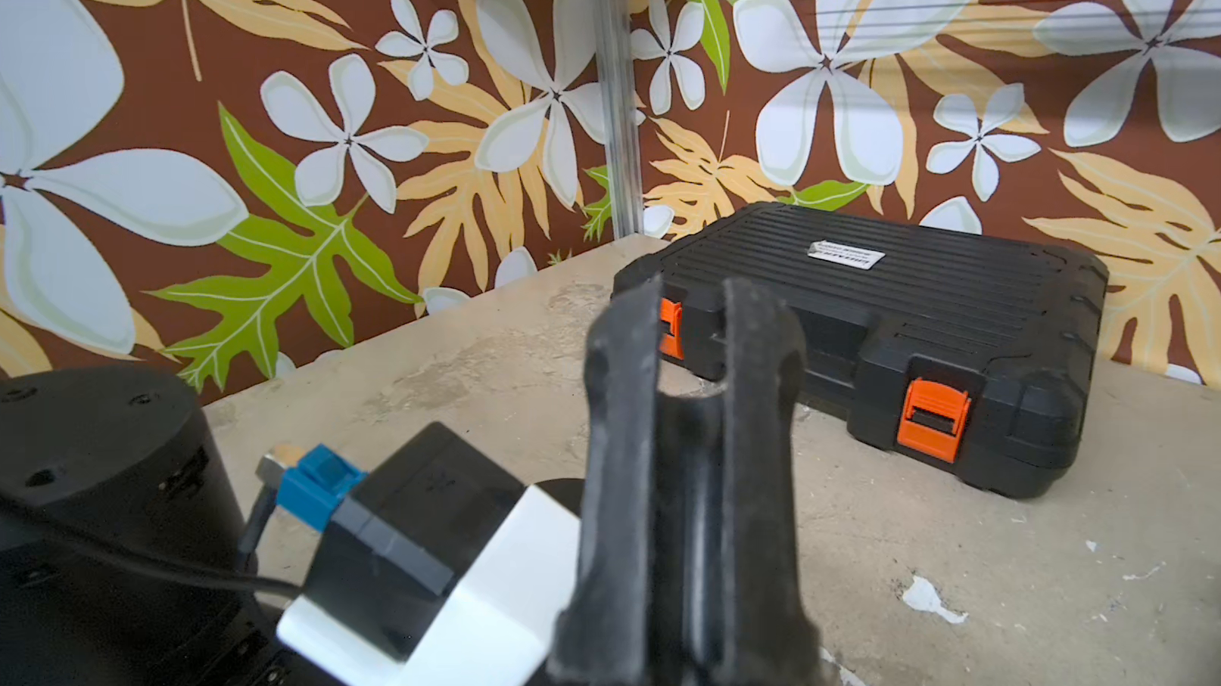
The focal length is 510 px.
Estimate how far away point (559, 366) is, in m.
0.49
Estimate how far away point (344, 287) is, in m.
0.57
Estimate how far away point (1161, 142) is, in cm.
40.8
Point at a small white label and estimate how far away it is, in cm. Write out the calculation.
Position in the image: (833, 252)
Endpoints: (809, 247), (876, 261)
Size in the image = sqrt((876 - 809)**2 + (261 - 247)**2) = 68 px
True size ~ 6.2 cm
Depth = focal length * true size / size in the image = 510 * 6.2 / 68 = 46.5 cm
